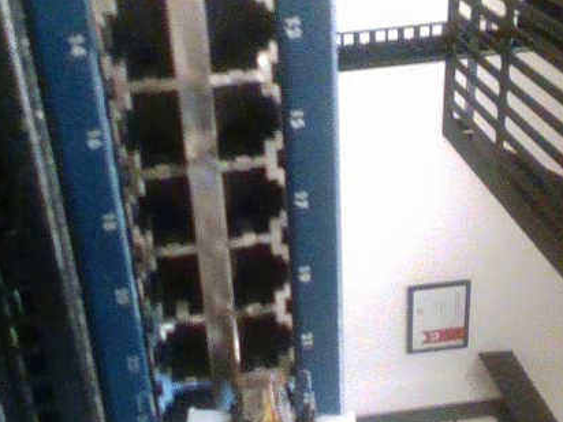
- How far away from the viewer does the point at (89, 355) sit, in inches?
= 5.6
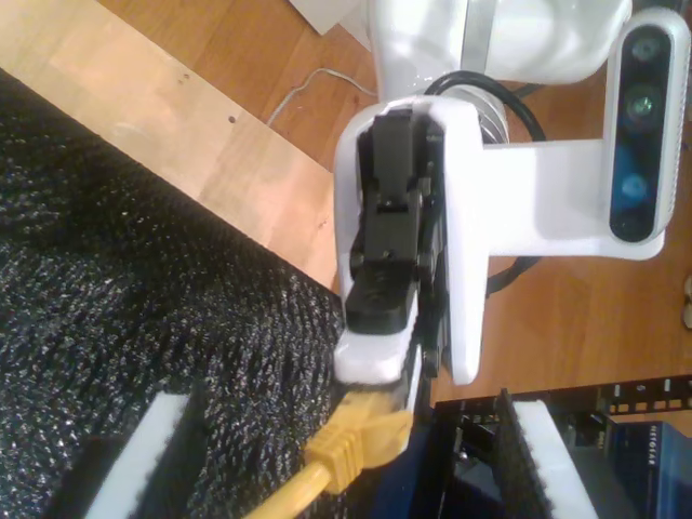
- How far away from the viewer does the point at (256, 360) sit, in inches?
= 22.1
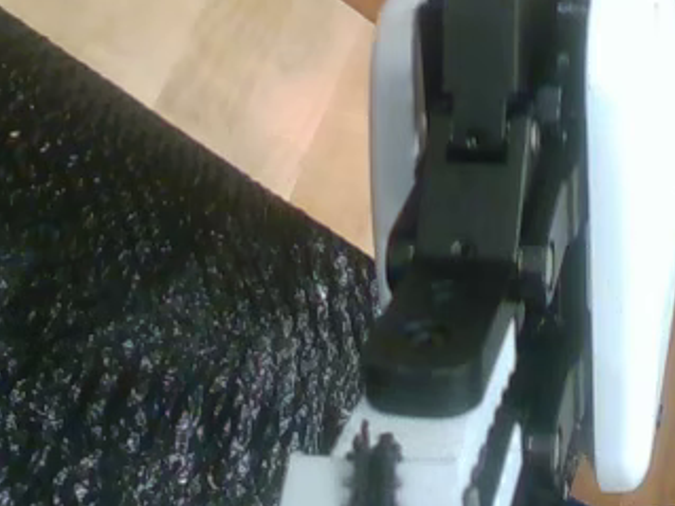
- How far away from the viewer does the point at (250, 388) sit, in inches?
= 21.9
